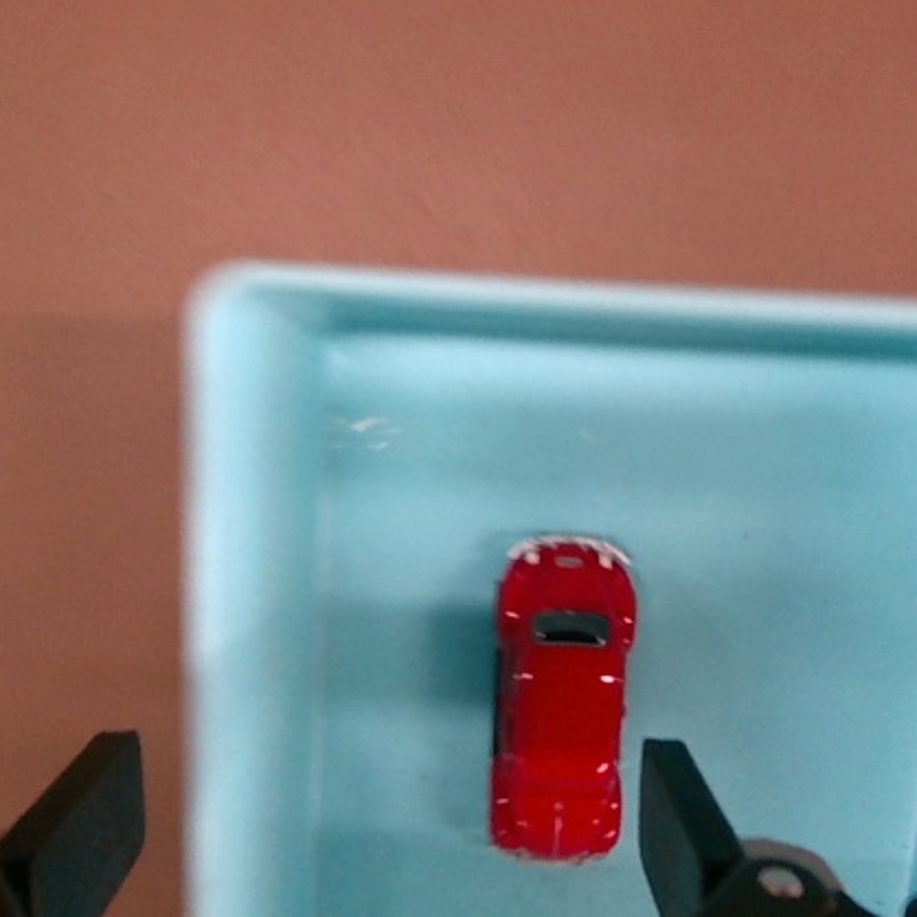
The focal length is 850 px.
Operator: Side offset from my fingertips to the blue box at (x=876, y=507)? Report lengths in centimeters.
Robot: Right by 15.6 cm
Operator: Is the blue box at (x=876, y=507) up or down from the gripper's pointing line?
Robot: Up
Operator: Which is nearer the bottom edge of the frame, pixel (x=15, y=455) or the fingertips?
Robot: The fingertips
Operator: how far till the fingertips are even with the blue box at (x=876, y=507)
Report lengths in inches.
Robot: 5.0 in
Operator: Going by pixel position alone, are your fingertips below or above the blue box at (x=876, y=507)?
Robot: Below
